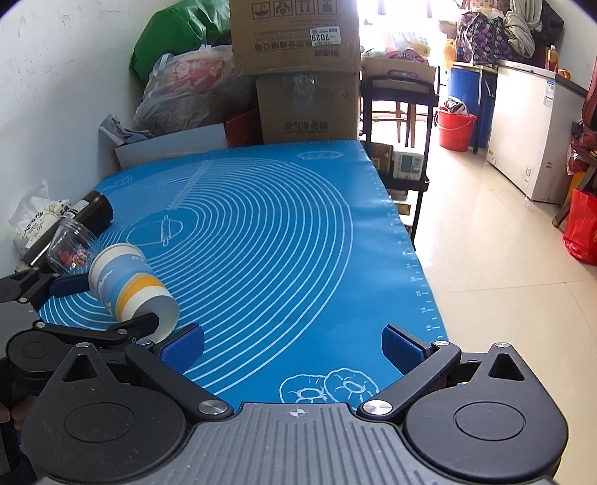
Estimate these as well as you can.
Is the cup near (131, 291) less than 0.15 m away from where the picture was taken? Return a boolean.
False
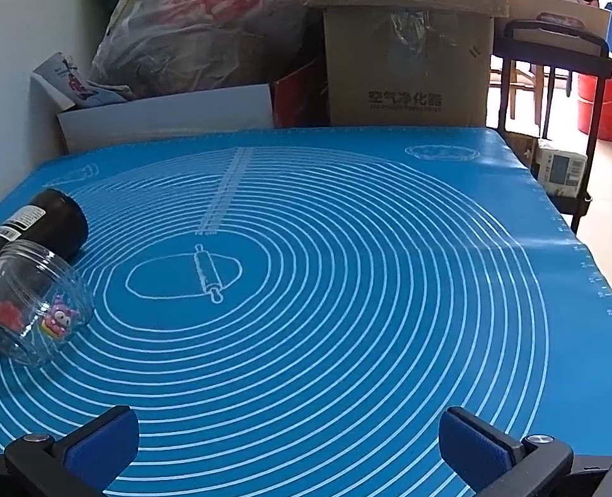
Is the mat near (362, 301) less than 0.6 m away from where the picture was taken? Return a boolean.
True
